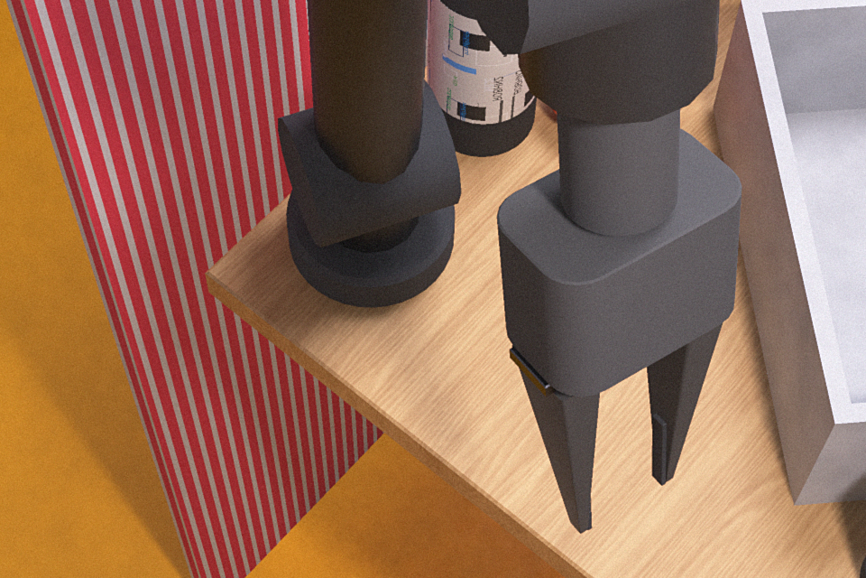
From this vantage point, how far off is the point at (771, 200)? 108 cm
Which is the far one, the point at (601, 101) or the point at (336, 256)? the point at (336, 256)
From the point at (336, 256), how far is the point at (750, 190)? 27 cm
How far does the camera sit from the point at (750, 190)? 113 cm
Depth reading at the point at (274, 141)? 137 cm
